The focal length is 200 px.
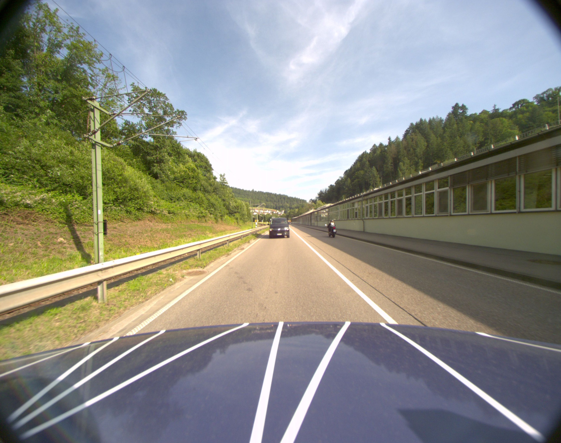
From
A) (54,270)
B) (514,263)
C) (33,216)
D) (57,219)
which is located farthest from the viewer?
(57,219)

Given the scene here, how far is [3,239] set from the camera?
9456 millimetres

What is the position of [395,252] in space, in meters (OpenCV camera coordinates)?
(5.51, 1.37, 9.50)

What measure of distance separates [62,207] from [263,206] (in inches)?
2067

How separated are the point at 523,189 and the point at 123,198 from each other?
25.8 m

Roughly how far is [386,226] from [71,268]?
20913 mm

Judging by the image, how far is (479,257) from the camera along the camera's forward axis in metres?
7.20

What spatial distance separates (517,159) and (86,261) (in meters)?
20.6

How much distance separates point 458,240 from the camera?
33.0 ft

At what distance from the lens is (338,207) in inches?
1270

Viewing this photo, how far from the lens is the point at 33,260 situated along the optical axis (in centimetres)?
949

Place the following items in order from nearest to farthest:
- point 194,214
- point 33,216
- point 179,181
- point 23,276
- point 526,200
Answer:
point 526,200 < point 23,276 < point 33,216 < point 194,214 < point 179,181

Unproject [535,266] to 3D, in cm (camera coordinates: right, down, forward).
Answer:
(734, 123, 570)

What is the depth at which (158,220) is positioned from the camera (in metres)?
23.0

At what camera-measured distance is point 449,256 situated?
292 inches

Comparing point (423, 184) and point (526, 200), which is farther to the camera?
point (423, 184)

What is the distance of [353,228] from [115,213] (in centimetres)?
2501

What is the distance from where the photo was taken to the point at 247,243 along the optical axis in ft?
49.2

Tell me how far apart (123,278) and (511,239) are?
12.7 meters

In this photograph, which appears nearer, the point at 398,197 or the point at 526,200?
the point at 526,200

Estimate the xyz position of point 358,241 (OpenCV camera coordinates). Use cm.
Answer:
(554, 132, 1418)

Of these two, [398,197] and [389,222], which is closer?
[398,197]

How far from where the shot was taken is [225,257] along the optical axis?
912cm
